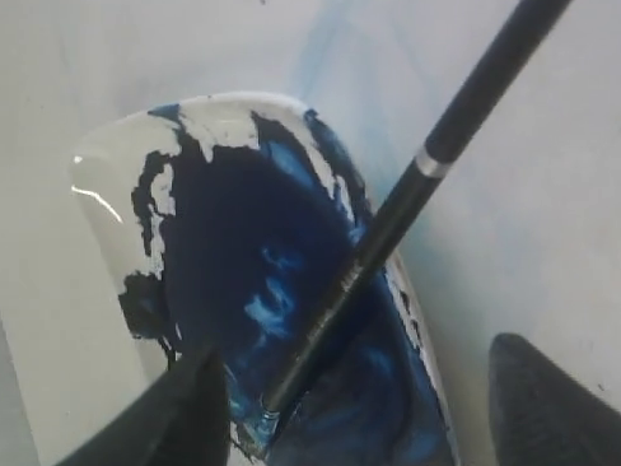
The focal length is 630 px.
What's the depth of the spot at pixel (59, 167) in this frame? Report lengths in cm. Estimated at 43.6 cm.
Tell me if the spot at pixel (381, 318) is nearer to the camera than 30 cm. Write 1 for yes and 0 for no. 1
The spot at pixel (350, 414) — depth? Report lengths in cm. The camera is 26.9 cm from the spot at pixel (350, 414).
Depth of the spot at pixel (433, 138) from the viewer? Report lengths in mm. Roughly 186 mm from the viewpoint.
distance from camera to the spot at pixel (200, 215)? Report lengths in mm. The depth is 304 mm.
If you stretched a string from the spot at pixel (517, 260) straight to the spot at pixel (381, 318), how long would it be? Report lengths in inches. 2.5 in
